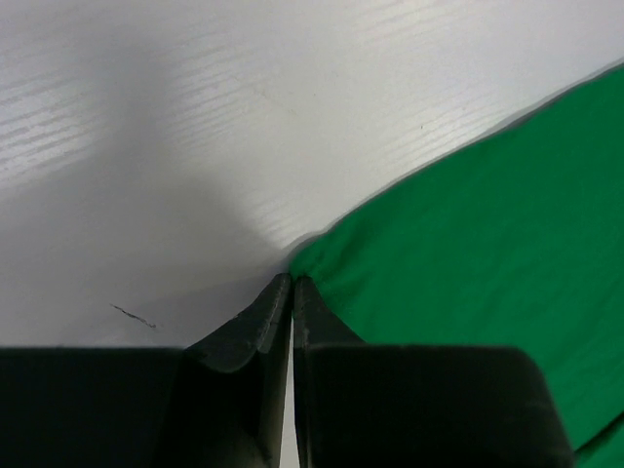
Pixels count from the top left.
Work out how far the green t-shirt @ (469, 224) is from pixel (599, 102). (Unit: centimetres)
9.2
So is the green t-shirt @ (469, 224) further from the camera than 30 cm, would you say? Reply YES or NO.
NO.
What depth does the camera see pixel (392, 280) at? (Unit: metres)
0.172
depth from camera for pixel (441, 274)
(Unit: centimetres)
18.3
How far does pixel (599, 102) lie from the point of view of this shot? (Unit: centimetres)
18.8
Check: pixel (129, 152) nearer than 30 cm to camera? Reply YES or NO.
YES.
